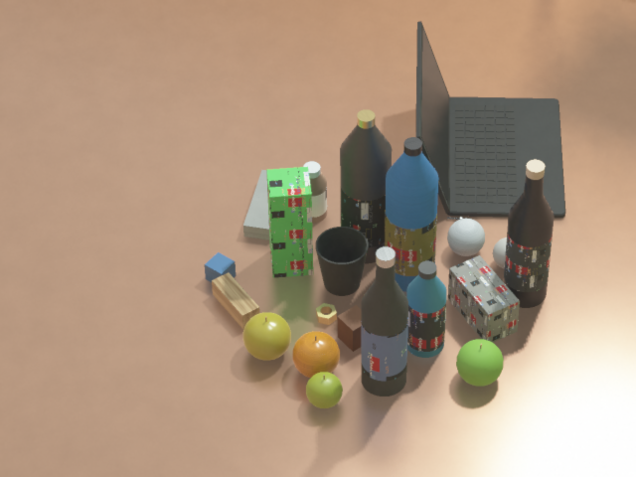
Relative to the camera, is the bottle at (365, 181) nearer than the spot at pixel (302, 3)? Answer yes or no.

yes

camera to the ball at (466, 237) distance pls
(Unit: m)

3.5 metres

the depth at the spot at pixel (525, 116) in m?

3.8 metres

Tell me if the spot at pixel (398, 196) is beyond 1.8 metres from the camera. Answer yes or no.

yes

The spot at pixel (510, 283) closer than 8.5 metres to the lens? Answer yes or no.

yes

